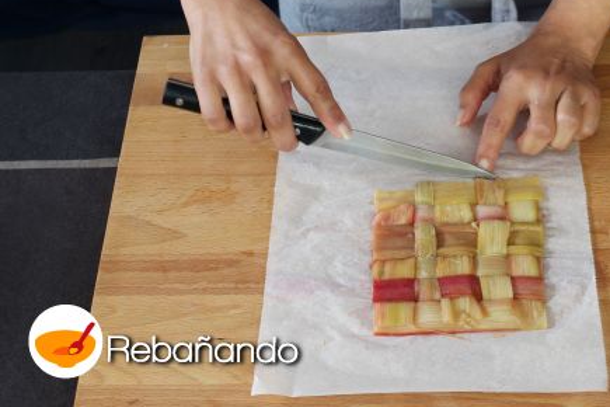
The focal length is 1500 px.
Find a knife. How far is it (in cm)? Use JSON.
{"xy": [347, 146], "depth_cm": 112.1}
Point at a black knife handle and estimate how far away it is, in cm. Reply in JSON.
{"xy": [191, 103], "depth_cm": 109.0}
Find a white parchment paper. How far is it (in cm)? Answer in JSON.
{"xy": [342, 218], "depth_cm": 110.2}
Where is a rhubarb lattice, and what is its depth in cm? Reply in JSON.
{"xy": [459, 257], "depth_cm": 107.8}
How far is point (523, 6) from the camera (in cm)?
126.3
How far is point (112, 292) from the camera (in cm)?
107.1
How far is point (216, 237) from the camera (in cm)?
109.3
